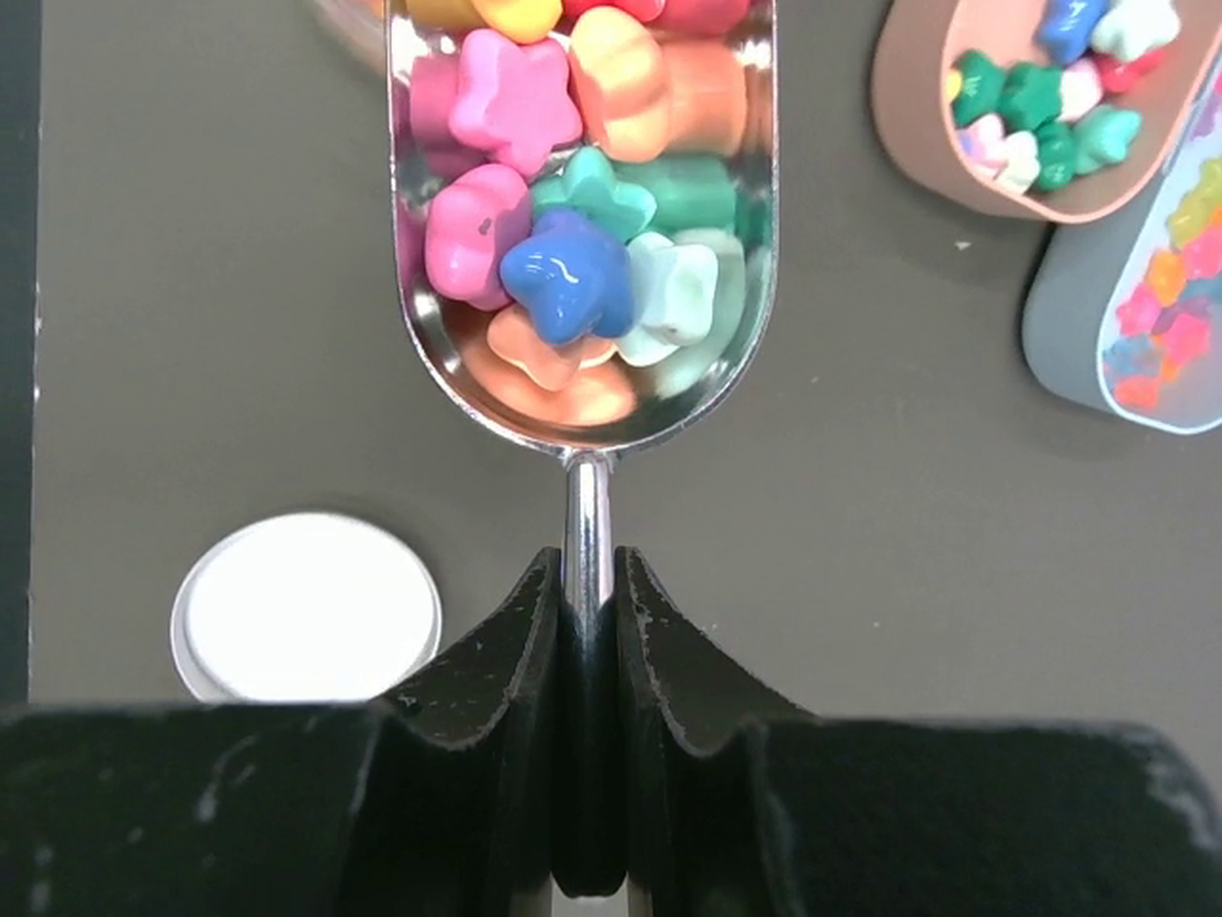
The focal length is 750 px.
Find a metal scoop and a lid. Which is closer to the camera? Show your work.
Metal scoop: at (617, 411), depth ≈ 11.8 cm
Lid: at (312, 606), depth ≈ 25.4 cm
Depths: 11.8 < 25.4
Closer to the camera: metal scoop
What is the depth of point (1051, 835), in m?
0.031
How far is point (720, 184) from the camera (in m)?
0.119
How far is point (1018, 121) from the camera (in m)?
0.259
